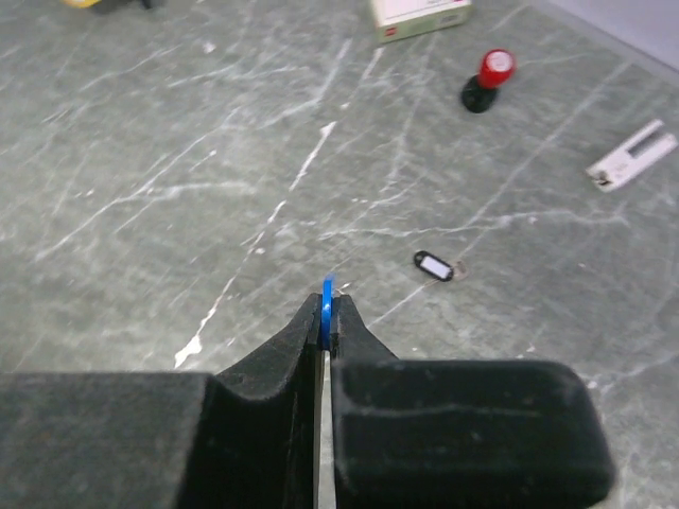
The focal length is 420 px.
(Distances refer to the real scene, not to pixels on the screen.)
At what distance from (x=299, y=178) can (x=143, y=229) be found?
184mm

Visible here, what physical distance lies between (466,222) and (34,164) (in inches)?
19.69

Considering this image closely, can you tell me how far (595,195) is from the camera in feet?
1.620

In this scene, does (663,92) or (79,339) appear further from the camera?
(663,92)

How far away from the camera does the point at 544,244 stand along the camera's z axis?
482mm

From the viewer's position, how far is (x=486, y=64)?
43.7 centimetres

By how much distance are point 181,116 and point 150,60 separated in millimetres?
83

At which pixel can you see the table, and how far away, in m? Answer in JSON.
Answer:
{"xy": [159, 159], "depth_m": 0.479}

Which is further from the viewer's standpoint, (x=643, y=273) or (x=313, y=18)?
(x=313, y=18)

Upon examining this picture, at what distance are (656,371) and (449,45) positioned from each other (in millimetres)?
454

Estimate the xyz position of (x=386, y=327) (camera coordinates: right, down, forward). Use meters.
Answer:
(0.043, 0.083, 0.458)

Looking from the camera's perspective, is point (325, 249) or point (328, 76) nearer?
point (325, 249)

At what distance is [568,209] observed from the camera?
0.490 metres

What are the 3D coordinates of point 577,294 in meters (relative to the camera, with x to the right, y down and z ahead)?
(0.263, 0.049, 0.474)

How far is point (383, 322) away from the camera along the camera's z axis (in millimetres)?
459

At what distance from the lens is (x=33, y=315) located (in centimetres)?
44.6

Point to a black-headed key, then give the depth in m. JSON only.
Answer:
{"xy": [433, 265], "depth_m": 0.468}

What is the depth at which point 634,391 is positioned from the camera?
0.459 meters

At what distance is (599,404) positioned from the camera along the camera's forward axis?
45.5 cm

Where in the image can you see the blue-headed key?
(327, 292)
